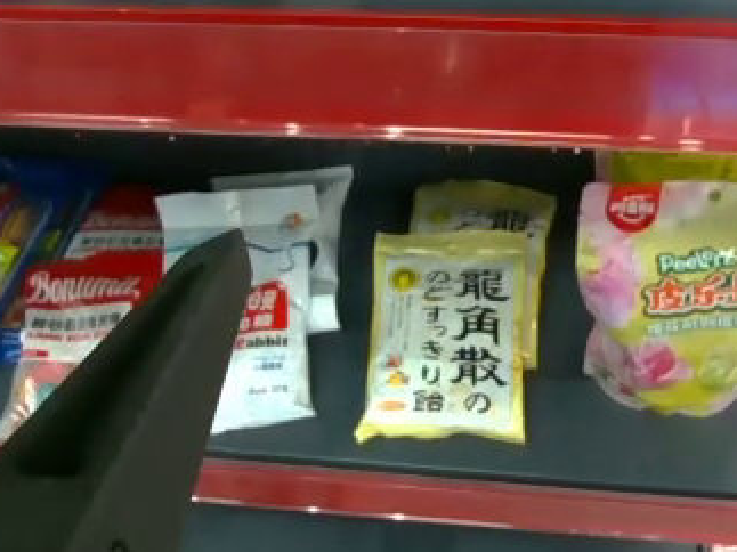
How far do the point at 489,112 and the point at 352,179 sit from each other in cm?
51.9

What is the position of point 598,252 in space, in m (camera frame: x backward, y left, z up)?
(-0.481, -0.152, 0.016)

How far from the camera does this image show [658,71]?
0.711 ft

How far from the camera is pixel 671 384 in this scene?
0.531m

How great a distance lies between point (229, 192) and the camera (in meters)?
0.679

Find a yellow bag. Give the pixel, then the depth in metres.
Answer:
(448,338), 0.609 metres

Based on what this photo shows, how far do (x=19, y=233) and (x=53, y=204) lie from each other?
0.043 meters

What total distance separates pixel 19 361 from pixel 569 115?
1.893 ft

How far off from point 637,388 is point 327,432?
0.245 metres

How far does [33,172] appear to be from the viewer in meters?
0.791

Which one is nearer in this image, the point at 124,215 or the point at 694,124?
the point at 694,124

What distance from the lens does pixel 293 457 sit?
0.599m

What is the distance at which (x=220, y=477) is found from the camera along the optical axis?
2.034 feet

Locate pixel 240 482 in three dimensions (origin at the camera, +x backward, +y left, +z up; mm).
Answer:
(-614, 99, -164)

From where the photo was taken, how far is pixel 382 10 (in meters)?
0.231

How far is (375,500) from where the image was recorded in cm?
59.2

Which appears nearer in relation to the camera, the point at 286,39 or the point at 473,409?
the point at 286,39

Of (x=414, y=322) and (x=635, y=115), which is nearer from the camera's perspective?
(x=635, y=115)
